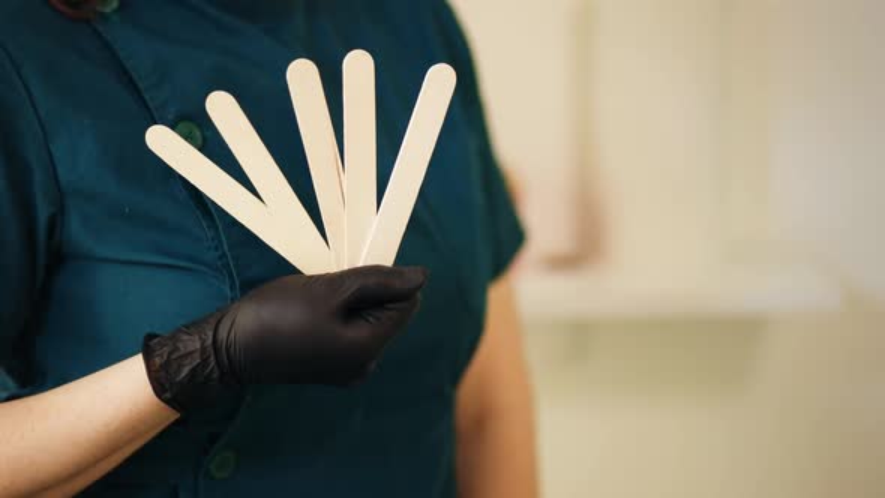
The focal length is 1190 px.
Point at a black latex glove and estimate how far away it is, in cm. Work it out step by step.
Location: (287, 335)
Endpoints: (149, 377), (419, 296)
Size in the image = sqrt((419 - 149)^2 + (377 - 296)^2) = 282 px
Actual size ≈ 17.0 cm
Distance = focal length * actual size / size in the image = 1190 * 17.0 / 282 = 71.7 cm
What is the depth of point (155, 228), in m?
0.760
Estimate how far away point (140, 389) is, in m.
0.715
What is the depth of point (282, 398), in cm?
80.6
